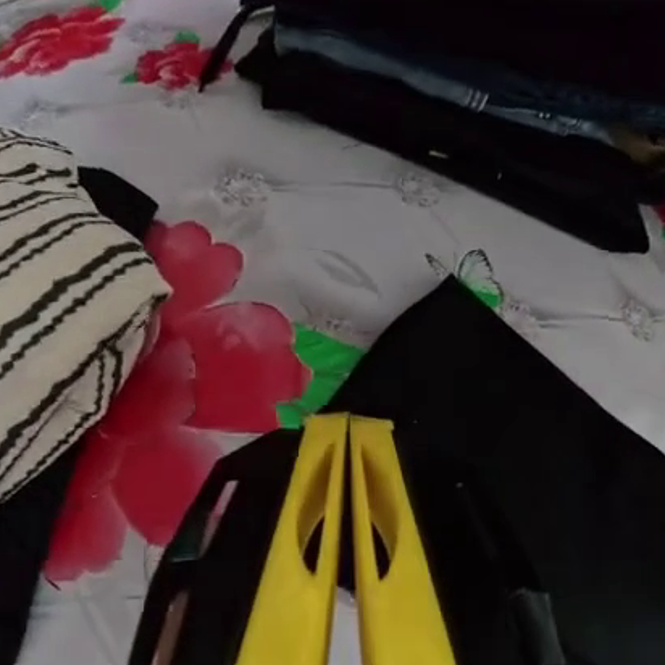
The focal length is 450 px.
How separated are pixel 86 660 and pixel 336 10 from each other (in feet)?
1.060

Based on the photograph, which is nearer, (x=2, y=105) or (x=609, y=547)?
(x=609, y=547)

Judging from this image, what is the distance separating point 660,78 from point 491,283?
153 mm

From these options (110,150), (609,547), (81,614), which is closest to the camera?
(81,614)

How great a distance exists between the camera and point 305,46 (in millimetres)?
238

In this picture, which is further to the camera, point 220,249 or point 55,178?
point 220,249

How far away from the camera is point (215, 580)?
0.069 m

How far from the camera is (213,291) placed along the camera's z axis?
20.8cm

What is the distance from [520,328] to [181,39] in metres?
0.316

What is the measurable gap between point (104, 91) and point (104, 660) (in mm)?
324

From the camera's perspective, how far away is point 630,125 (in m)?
0.225

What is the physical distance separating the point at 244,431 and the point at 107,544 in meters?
0.073

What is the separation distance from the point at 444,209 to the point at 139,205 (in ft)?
0.533

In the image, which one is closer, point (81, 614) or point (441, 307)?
point (81, 614)

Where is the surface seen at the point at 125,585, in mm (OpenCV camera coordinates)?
(-83, 94, 147)

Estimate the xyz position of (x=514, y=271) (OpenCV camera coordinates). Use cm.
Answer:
(10.0, -3.6, 24.3)

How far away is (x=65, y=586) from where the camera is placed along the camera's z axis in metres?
0.143

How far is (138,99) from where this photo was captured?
0.871 feet

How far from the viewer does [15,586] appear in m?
0.127

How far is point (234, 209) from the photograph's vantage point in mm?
232

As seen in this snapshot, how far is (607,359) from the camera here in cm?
22.9

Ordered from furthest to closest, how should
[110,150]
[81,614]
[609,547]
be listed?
[110,150], [609,547], [81,614]

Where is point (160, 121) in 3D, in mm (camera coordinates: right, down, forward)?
(-104, -131, 257)
